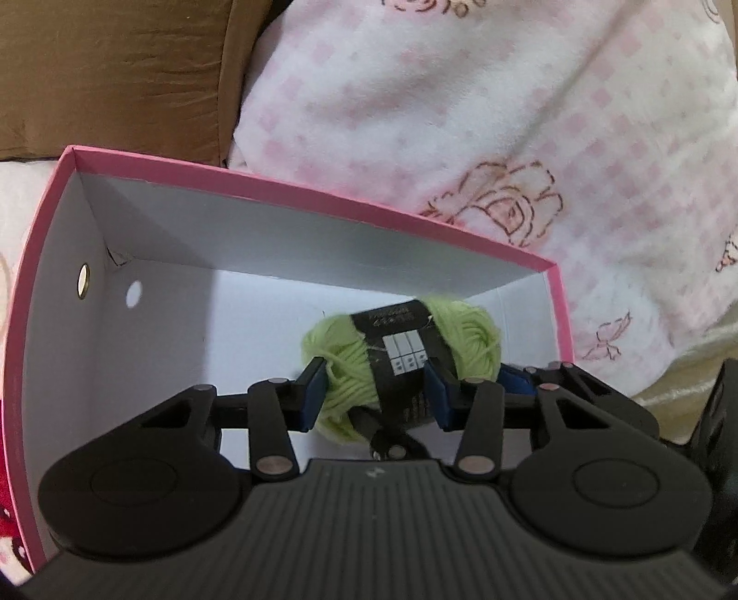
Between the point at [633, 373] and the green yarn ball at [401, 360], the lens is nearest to the green yarn ball at [401, 360].
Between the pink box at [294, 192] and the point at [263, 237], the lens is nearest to the pink box at [294, 192].
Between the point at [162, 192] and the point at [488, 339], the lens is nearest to the point at [162, 192].
